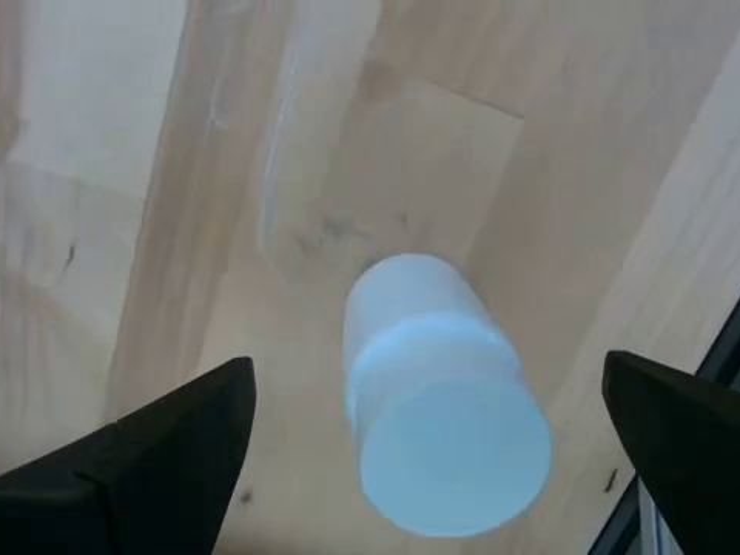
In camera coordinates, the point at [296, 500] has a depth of 0.186 metres.
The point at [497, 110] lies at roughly 0.148 metres from the camera.
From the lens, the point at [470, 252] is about 0.161 metres away.
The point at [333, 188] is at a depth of 0.152 metres.
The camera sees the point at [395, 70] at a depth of 0.143 metres.
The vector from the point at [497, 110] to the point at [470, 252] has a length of 0.044 metres.
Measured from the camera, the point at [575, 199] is 0.158 metres away.
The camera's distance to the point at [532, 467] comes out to 0.091 metres.
